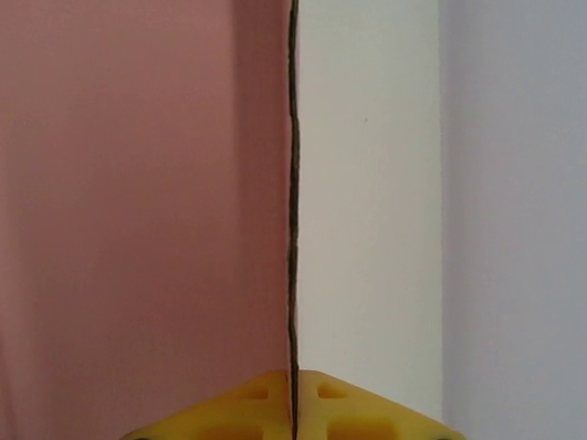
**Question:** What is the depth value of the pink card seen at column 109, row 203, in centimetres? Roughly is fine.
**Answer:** Along the camera's viewing axis, the pink card seen at column 109, row 203 is 17 cm out.

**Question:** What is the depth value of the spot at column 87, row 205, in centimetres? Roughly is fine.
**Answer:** Along the camera's viewing axis, the spot at column 87, row 205 is 16 cm out.

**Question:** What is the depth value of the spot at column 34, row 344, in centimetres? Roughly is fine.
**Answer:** Along the camera's viewing axis, the spot at column 34, row 344 is 15 cm out.

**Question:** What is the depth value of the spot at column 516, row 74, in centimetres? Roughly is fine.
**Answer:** Along the camera's viewing axis, the spot at column 516, row 74 is 46 cm out.

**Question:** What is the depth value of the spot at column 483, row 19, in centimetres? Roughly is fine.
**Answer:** Along the camera's viewing axis, the spot at column 483, row 19 is 47 cm out.

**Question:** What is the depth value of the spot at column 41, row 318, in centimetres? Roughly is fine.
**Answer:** Along the camera's viewing axis, the spot at column 41, row 318 is 15 cm out.

